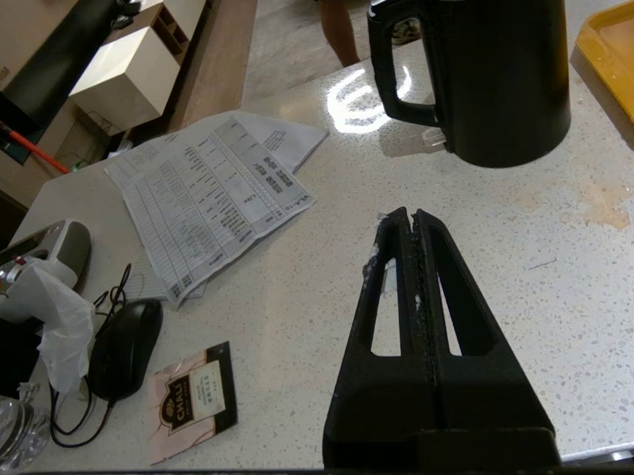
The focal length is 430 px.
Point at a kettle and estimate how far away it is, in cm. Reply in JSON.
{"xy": [495, 78], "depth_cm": 38.8}
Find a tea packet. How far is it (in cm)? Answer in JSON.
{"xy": [191, 398], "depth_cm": 42.1}
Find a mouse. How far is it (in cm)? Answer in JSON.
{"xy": [125, 348], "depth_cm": 45.7}
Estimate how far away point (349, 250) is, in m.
0.460
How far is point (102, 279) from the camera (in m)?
0.576
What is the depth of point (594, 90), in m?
0.481
